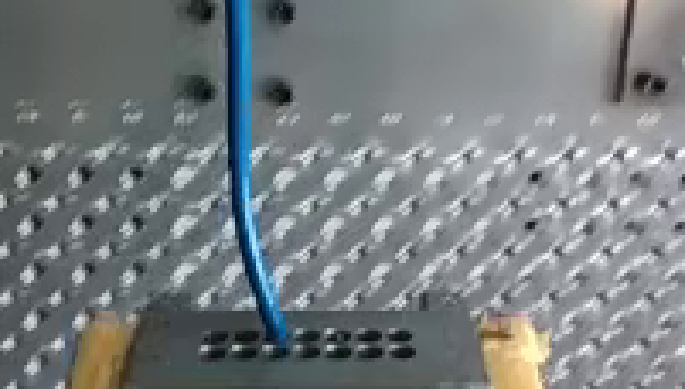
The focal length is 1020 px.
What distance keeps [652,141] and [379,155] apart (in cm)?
10.7

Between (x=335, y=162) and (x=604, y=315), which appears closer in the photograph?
(x=335, y=162)

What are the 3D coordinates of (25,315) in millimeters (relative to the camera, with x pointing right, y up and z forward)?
(-125, -48, 401)

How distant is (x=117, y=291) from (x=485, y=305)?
148 mm

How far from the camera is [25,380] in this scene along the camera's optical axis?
0.41 meters

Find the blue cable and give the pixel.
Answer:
(233, 22)

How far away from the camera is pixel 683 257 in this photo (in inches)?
16.59

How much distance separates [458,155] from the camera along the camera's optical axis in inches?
15.73

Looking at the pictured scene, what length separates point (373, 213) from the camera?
1.321 feet

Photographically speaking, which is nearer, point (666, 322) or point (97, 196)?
point (97, 196)

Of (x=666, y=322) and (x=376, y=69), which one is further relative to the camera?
(x=666, y=322)

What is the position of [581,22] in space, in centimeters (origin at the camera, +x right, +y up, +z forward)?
(8.9, 6.4, 38.9)

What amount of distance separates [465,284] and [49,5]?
194mm

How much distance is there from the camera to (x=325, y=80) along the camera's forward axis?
38.5cm

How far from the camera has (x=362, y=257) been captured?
0.41 meters

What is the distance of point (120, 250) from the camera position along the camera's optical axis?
0.40 m

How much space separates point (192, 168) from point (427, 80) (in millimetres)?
96

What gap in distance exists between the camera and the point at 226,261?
0.40 m
